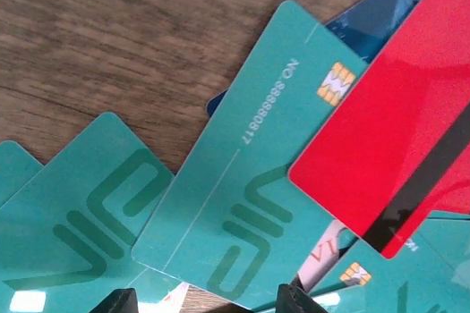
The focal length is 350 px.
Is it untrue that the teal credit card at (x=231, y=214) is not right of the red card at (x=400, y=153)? no
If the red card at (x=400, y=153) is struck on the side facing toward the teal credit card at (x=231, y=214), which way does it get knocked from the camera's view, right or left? right
